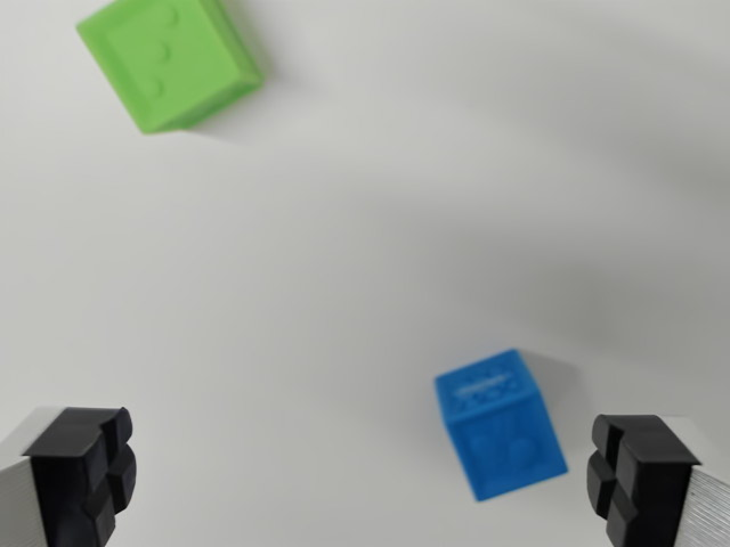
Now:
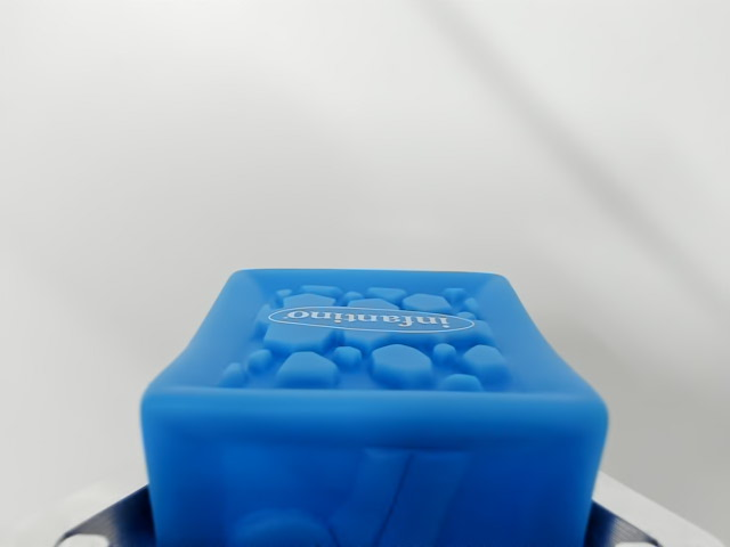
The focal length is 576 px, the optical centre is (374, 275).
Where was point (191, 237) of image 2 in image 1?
[394, 410]
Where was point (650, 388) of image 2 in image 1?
[671, 394]
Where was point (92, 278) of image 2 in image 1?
[353, 447]
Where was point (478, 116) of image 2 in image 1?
[515, 300]
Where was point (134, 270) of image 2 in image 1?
[371, 436]
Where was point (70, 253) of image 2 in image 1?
[338, 440]
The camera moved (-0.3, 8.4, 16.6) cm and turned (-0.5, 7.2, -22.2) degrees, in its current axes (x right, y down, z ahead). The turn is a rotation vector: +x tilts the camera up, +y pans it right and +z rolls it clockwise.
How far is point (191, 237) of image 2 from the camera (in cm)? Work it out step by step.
In image 1: (394, 410)
Lens distortion: small
Corrected for the turn = (394, 410) rotated by (0.5, -7.2, 22.2) degrees = (271, 390)
Shift in y = 390 - 237 = 153 px
Pixels from centre = 390 - 275 = 115 px
Depth = (focal length × move down - pixels from centre × move ahead) / shift = (576 × 8.4 - 115 × 16.6) / 153 = (4838.4 - 1909) / 153 = 2929.4 / 153 = 19.1 cm
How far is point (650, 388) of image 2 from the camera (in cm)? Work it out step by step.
In image 1: (671, 394)
Lens distortion: small
Corrected for the turn = (671, 394) rotated by (0.5, -7.2, 22.2) degrees = (524, 468)
Shift in x = 524 - 650 = -126 px
Pixels from centre = 524 - 374 = 150 px
Depth = (focal length × move right - pixels from centre × move ahead) / shift = (576 × (-0.3) - 150 × 16.6) / (-126) = (-172.8 - 2490) / (-126) = -2662.8 / (-126) = 21.1 cm
